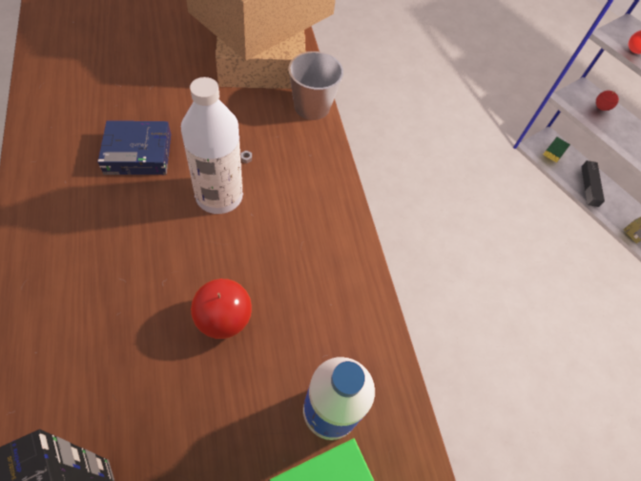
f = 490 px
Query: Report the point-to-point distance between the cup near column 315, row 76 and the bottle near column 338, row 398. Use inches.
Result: About 21.0 in.
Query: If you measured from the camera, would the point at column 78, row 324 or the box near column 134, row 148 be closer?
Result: The point at column 78, row 324.
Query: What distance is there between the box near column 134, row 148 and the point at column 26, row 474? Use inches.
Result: About 18.2 in.
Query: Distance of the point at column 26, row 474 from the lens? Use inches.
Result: About 13.5 in.
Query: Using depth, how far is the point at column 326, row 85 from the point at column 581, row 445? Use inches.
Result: About 49.8 in.
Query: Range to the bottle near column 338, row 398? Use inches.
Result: About 17.9 in.
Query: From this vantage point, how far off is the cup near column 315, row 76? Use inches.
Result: About 31.3 in.
